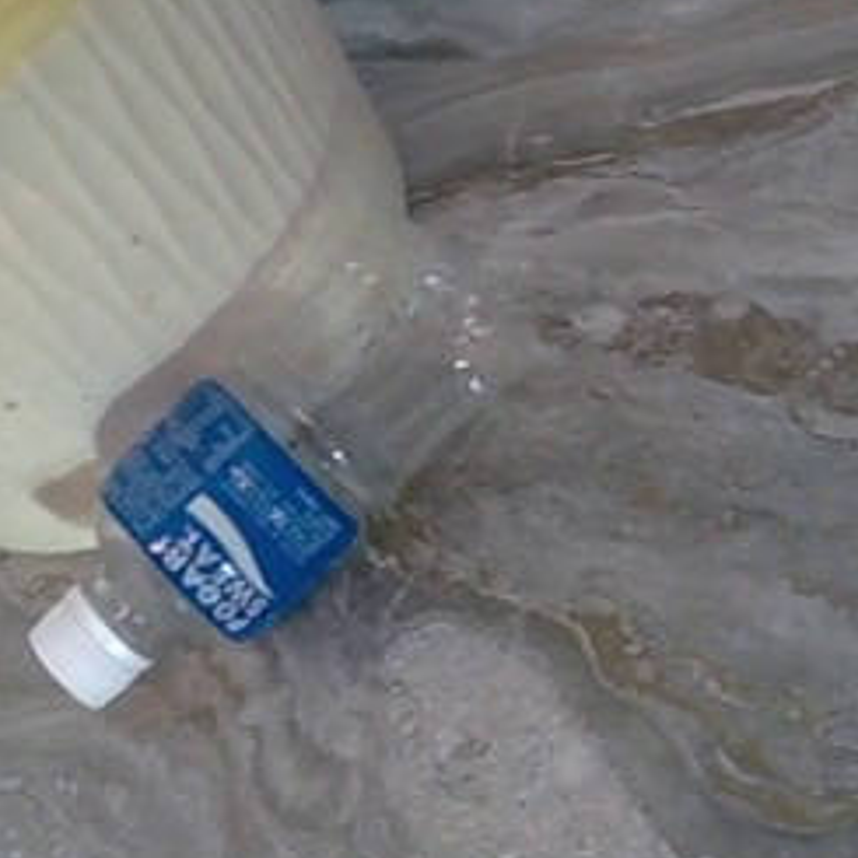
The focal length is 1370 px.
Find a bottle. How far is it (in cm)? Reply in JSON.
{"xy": [239, 502], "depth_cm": 36.2}
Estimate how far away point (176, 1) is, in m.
0.360
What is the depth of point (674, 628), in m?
0.341
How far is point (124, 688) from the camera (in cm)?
38.3
